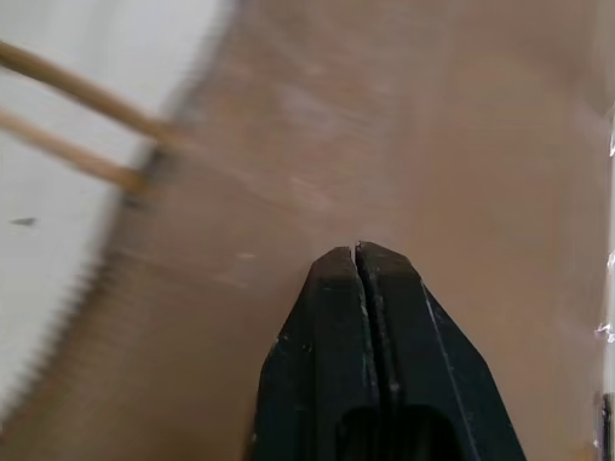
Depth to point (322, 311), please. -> 6.9 centimeters
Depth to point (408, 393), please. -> 5.9 centimeters
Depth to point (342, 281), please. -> 7.5 centimeters
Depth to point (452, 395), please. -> 6.0 centimeters
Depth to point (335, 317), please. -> 6.8 centimeters
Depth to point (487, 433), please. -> 5.8 centimeters
